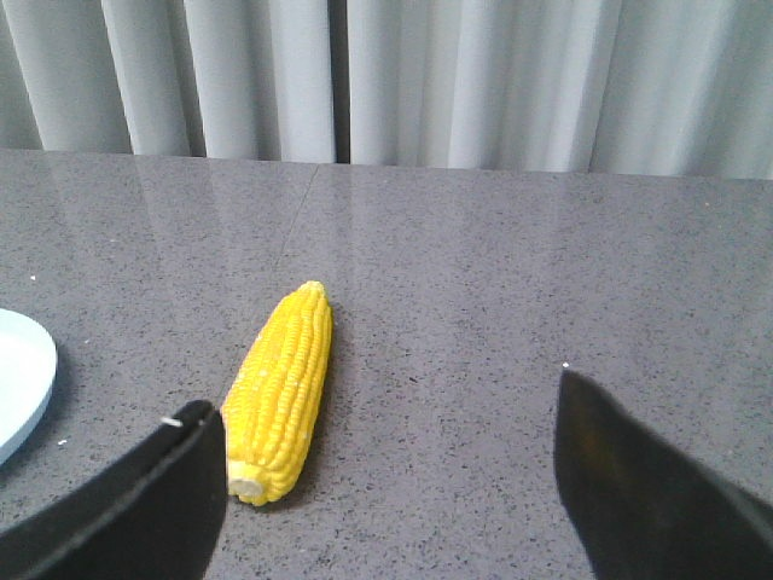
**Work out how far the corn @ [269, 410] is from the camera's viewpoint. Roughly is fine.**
Approx. 0.31 meters

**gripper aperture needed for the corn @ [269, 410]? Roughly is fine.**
Approx. 0.05 meters

